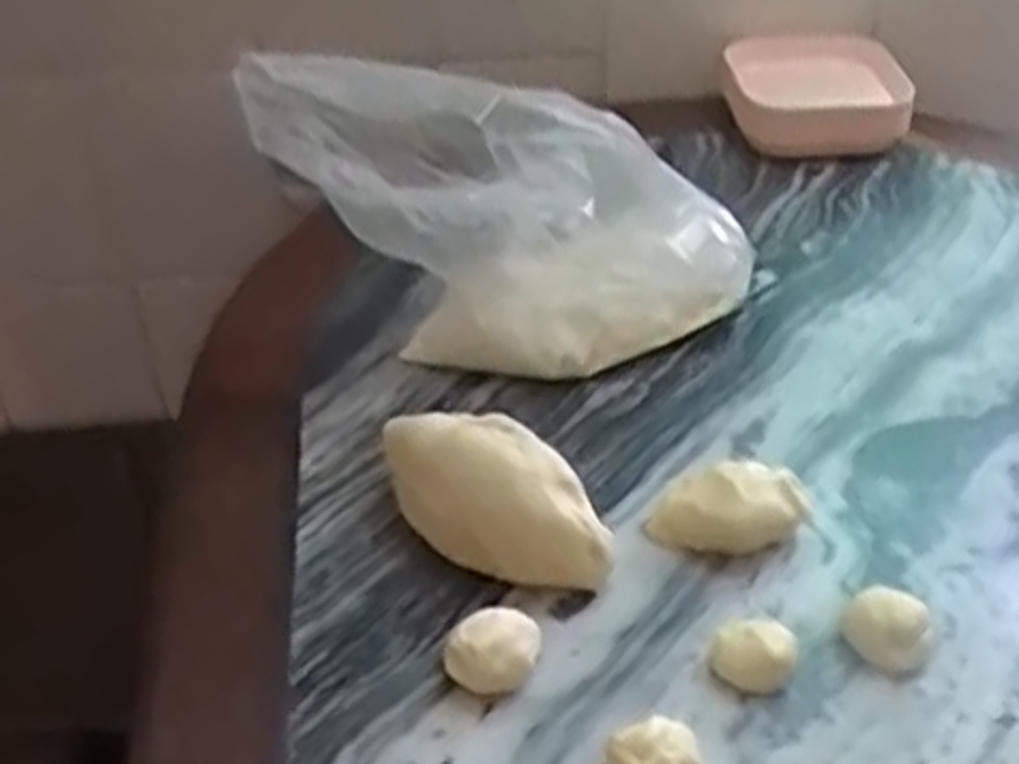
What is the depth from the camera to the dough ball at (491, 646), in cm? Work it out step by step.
Opposite edges: (442, 651), (540, 651)
Physical span across the line of sight ~ 5.0 cm
Span in the image = 540 - 442 = 98 px
Focal length ~ 1250 px
Distance from the camera = focal length * physical span / span in the image = 1250 * 5.0 / 98 = 63.8 cm
